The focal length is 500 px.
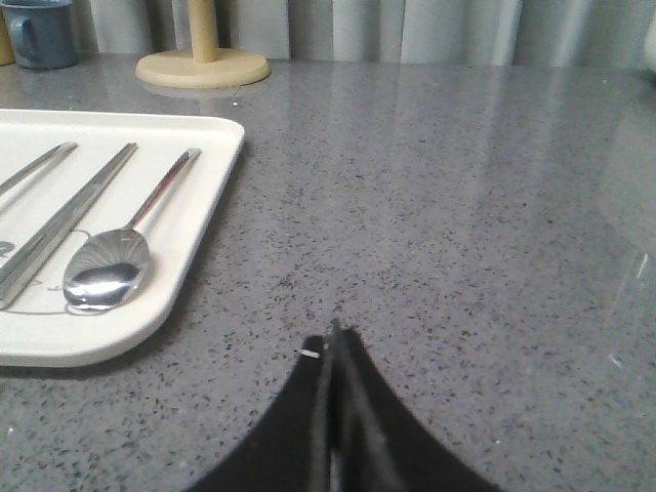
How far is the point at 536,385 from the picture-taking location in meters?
0.195

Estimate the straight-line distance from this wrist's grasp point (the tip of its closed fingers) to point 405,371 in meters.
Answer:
0.090

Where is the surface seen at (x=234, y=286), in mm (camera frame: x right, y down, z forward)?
(-44, 25, 243)

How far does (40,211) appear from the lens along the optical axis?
0.983 feet

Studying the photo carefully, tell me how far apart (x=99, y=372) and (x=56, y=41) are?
0.509m

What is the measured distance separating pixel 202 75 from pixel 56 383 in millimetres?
412

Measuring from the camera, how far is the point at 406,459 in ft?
0.219

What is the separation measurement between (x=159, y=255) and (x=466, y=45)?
1.782 feet

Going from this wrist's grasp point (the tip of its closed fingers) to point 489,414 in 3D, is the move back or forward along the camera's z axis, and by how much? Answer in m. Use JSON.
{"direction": "forward", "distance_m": 0.066}

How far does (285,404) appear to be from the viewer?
0.083m

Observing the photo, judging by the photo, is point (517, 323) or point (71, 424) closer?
point (71, 424)

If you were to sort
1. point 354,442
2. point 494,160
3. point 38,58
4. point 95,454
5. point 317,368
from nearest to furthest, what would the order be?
1. point 354,442
2. point 317,368
3. point 95,454
4. point 494,160
5. point 38,58

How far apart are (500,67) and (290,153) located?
15.57 inches

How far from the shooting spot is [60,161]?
0.358m

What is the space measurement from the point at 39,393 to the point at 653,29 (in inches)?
26.08

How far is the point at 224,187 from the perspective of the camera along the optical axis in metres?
0.336

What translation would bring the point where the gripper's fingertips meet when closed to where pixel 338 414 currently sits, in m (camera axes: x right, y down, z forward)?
(0.000, 0.000, -0.025)

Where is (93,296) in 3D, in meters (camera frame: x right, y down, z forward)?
(-0.103, 0.028, 0.227)

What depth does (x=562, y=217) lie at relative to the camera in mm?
309

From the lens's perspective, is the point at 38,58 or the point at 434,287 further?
the point at 38,58

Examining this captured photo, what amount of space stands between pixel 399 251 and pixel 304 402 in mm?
196

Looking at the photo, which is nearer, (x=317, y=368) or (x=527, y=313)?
(x=317, y=368)

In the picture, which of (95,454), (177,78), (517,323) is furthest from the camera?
(177,78)

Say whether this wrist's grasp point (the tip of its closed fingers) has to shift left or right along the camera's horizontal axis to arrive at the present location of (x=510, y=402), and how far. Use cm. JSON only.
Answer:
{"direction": "right", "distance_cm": 6.6}

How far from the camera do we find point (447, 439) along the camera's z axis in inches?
6.83

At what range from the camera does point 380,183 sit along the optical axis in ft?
1.130

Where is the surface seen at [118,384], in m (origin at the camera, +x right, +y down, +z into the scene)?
(-0.077, 0.056, 0.190)
